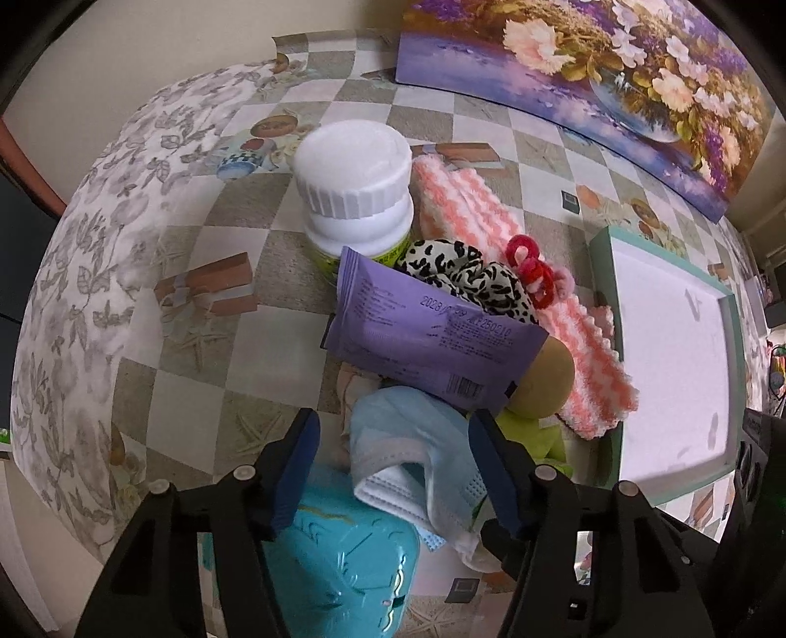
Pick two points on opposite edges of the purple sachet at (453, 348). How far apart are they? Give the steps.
Physical size ≈ 10.0 cm
Endpoints: (337, 301), (522, 377)
Size in the image = √((522 - 337)² + (377 - 301)²) = 200 px
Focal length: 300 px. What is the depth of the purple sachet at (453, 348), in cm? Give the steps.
Depth = focal length × physical size / size in the image = 300 × 10.0 / 200 = 15.0 cm
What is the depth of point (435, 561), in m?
0.16
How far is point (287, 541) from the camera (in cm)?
8.2
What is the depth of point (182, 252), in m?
0.20
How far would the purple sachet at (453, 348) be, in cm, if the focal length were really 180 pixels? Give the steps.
Depth = focal length × physical size / size in the image = 180 × 10.0 / 200 = 9.0 cm
